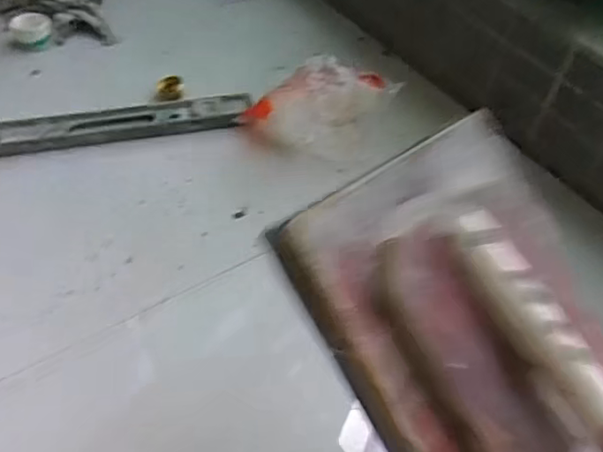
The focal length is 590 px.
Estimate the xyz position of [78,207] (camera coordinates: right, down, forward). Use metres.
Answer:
(-0.294, -0.025, 0.766)

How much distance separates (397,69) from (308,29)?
0.182 metres

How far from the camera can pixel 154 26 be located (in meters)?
1.048

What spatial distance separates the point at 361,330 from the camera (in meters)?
0.315

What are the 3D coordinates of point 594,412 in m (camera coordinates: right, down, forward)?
(0.150, 0.095, 0.303)

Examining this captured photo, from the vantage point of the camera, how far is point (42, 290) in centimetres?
69.5

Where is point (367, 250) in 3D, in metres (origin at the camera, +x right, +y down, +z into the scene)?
(0.035, 0.013, 0.315)

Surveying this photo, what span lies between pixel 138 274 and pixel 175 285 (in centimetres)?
4.9

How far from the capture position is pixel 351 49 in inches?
41.56

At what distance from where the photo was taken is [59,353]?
663mm

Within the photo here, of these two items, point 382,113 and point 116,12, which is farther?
point 116,12

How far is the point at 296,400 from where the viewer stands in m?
0.598

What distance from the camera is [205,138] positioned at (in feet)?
2.842

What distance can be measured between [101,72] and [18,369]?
529mm

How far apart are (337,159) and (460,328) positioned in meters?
0.583

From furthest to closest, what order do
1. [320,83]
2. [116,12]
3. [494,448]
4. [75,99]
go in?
[116,12] > [75,99] > [320,83] > [494,448]

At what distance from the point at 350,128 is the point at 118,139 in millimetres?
336

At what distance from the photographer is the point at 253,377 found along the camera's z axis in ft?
2.022

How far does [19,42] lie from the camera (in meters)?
0.973

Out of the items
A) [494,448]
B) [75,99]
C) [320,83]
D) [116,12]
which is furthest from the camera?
[116,12]

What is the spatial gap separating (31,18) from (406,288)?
926 mm

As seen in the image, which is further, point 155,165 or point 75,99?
point 75,99
